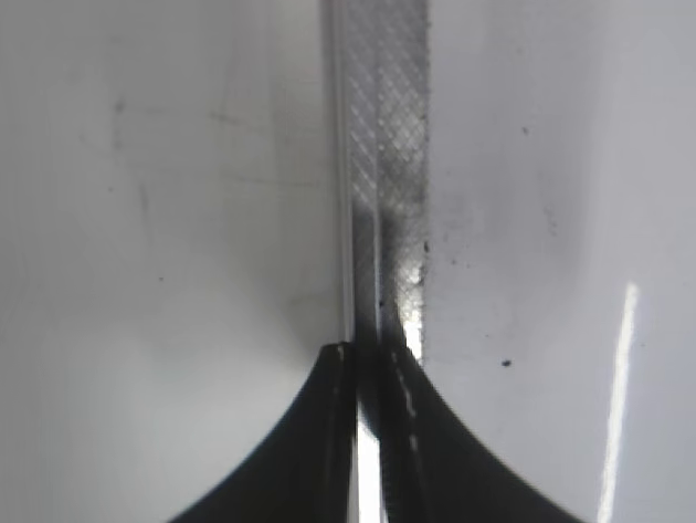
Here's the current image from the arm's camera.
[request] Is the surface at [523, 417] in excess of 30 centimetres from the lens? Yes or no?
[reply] no
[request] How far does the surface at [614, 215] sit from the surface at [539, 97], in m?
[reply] 0.033 metres
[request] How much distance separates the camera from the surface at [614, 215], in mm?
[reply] About 123 millimetres from the camera.
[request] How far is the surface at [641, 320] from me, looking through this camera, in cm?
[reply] I'd estimate 13.3 centimetres.
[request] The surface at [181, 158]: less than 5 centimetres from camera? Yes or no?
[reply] no
